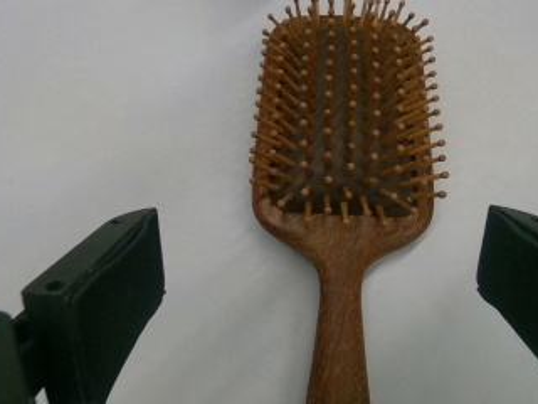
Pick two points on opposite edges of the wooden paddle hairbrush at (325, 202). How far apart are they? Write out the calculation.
True size ≈ 8.0 cm
Opposite edges: (253, 202), (432, 202)
Size in pixels = 432 - 253 = 179 px
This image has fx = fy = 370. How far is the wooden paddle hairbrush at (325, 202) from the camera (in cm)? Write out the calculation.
Depth = focal length × true size / size in pixels = 370 × 8.0 / 179 = 16.5 cm
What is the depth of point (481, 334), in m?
0.16
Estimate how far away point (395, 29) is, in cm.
19.0
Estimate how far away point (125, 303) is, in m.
0.07
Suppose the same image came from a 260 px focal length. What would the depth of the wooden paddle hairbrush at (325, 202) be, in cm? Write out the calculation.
Depth = focal length × true size / size in pixels = 260 × 8.0 / 179 = 11.6 cm
